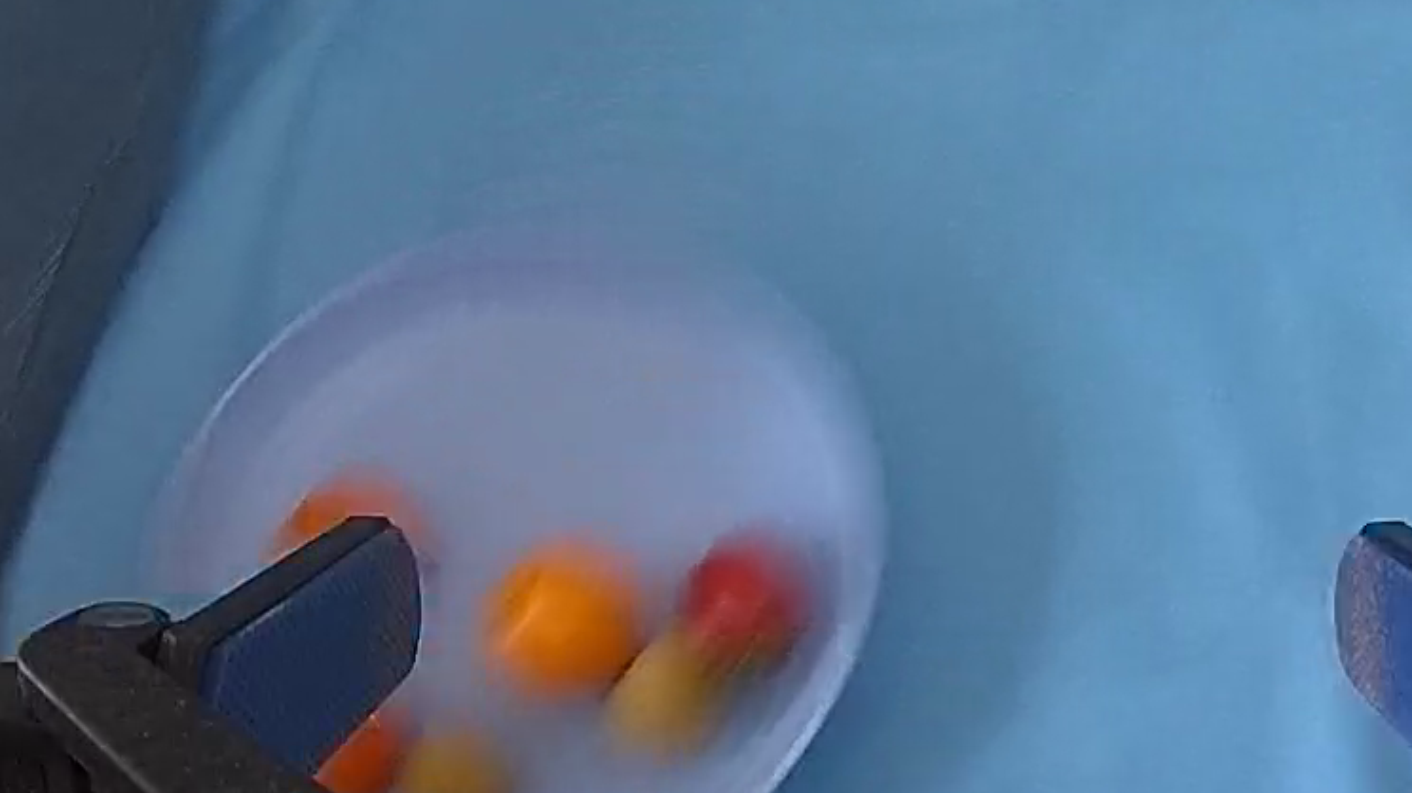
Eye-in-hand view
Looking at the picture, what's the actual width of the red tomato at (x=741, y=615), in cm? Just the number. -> 3.1
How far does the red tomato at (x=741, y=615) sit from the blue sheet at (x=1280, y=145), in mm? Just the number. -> 225
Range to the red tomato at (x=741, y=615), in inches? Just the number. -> 13.1
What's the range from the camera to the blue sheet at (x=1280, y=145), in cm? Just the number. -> 43.8
